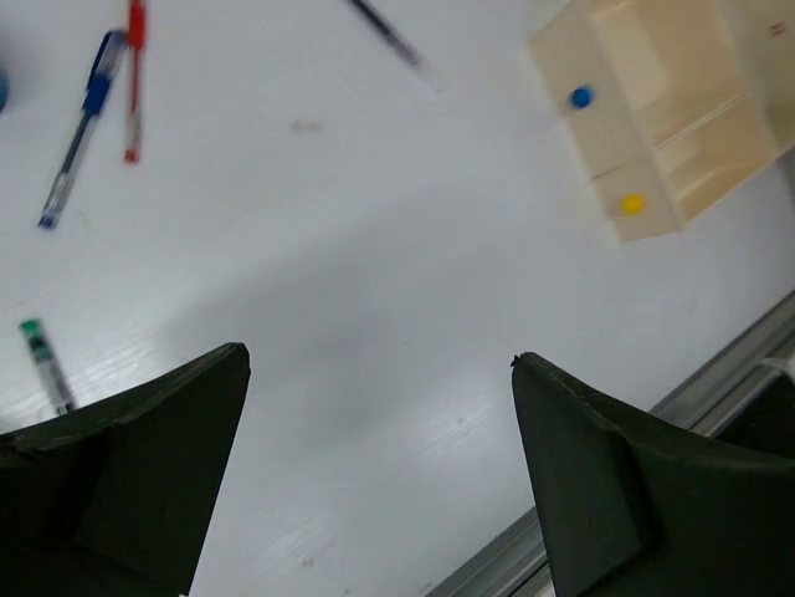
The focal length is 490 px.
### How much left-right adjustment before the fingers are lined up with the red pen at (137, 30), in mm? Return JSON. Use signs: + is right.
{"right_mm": -183}

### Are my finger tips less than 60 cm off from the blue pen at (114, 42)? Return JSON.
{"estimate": true}

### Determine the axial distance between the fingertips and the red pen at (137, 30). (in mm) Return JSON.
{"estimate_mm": 287}

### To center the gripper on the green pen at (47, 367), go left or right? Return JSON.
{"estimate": "left"}

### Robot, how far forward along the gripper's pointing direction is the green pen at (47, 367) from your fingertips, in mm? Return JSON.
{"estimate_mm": 82}

